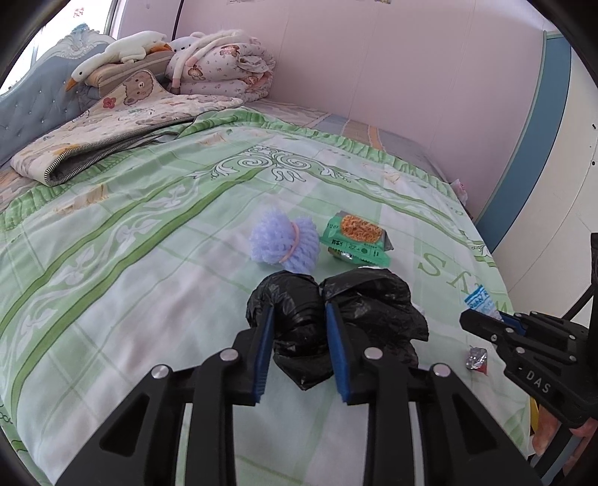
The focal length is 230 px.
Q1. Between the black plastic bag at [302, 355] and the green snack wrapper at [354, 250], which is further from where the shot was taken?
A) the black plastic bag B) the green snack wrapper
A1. B)

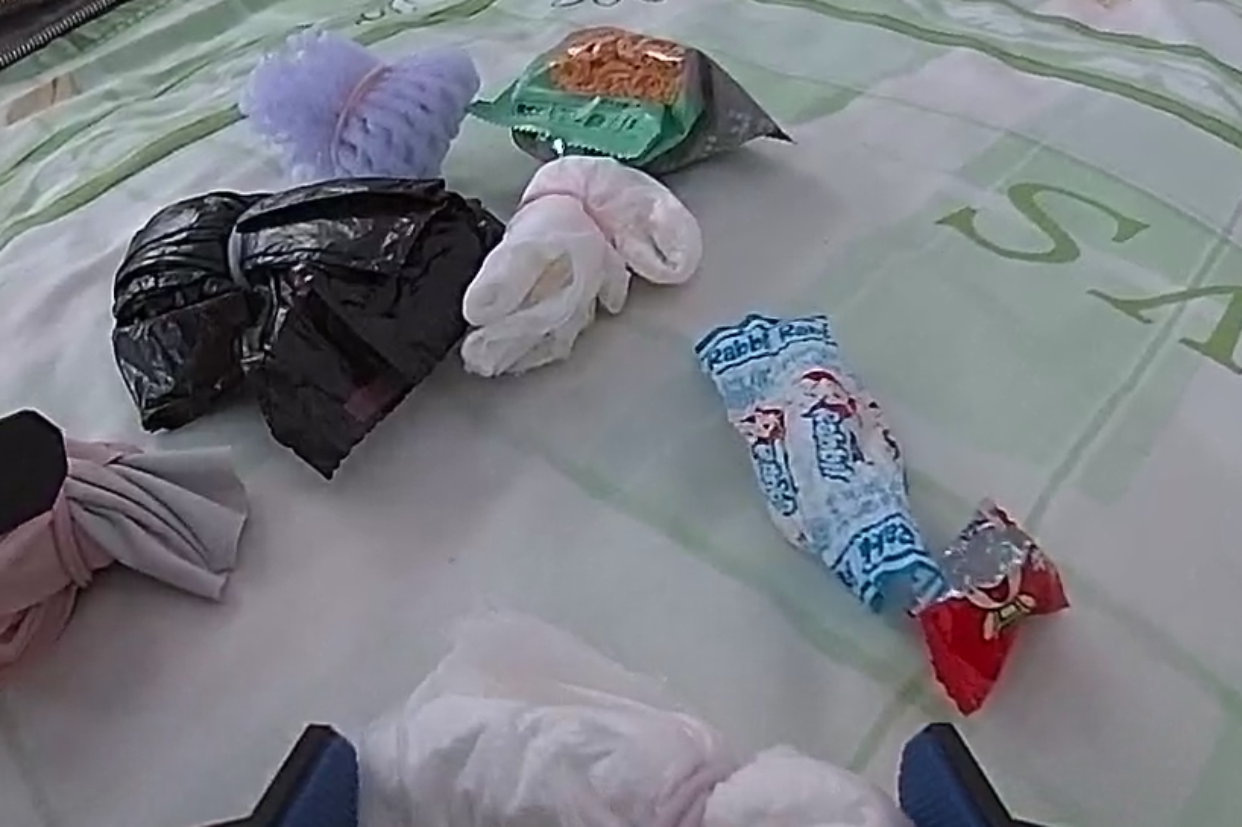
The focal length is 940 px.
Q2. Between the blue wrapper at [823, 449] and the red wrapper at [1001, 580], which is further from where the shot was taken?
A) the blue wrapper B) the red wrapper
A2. A)

